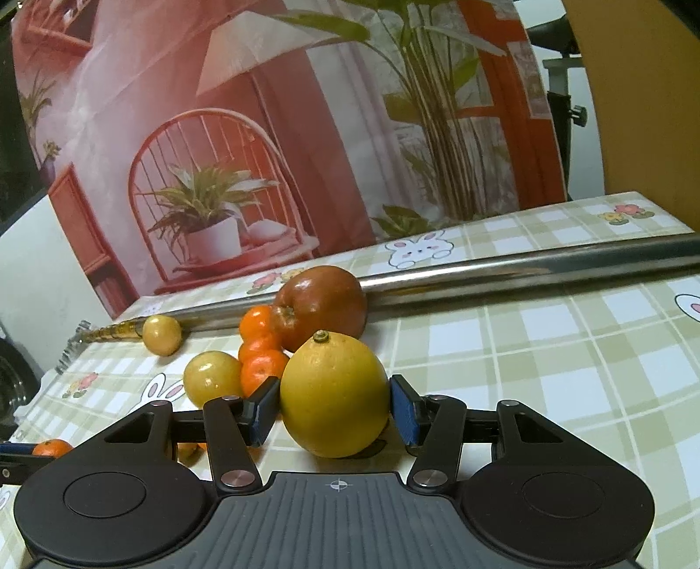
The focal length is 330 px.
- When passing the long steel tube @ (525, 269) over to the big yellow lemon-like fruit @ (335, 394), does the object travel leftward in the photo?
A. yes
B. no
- A
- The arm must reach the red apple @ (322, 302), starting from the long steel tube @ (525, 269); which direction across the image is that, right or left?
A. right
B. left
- B
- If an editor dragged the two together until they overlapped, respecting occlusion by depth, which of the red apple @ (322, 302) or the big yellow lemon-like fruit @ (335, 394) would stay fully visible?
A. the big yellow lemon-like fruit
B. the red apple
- A
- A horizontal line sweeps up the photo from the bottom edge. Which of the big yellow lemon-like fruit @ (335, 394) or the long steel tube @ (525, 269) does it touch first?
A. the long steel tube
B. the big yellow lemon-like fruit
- B
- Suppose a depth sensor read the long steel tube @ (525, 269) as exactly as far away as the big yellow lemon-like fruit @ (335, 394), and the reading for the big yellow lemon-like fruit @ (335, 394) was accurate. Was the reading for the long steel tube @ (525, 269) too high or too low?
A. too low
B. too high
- A
